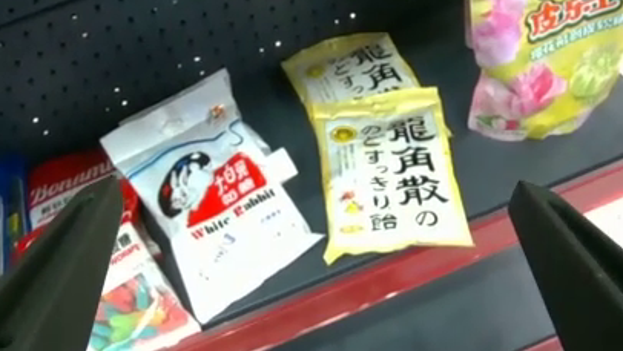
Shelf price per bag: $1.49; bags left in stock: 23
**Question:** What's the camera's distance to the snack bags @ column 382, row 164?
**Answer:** Approximately 49 cm

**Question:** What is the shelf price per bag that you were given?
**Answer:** $1.49 per bag

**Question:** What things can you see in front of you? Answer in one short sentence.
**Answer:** Several bags of sweets on a dark shelf with a red front edge, and two dark gripper fingers.

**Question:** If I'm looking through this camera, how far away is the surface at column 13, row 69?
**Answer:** Approximately 50 cm

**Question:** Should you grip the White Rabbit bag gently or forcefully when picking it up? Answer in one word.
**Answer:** Gently

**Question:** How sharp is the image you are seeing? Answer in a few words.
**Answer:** Slightly soft and blurry.

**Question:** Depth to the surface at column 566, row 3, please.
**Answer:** Approximately 44 cm

